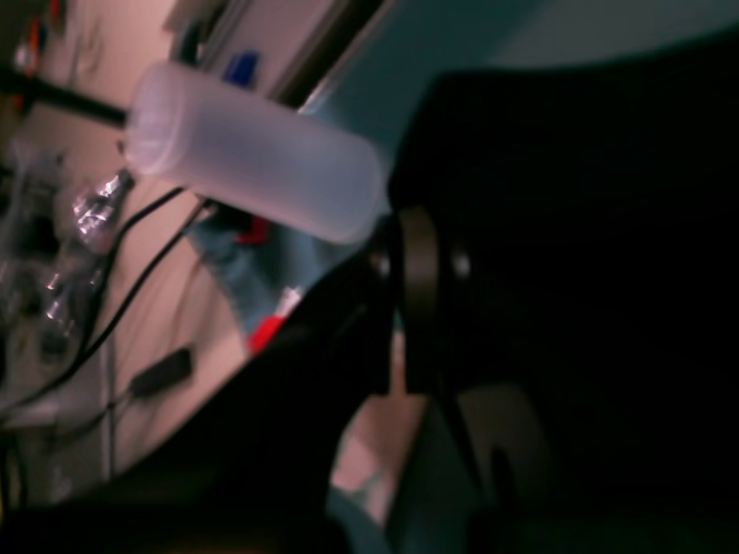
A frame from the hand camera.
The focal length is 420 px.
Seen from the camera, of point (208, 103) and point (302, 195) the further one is point (302, 195).
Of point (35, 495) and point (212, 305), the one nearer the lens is point (212, 305).
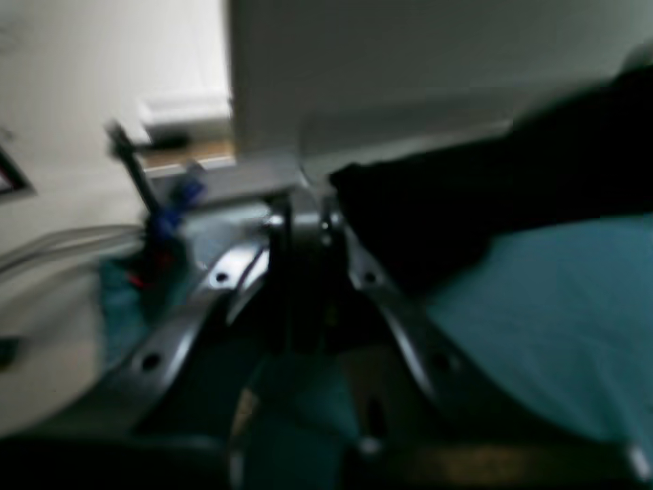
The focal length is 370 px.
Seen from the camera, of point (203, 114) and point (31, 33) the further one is point (31, 33).
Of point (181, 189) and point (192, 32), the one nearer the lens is point (181, 189).
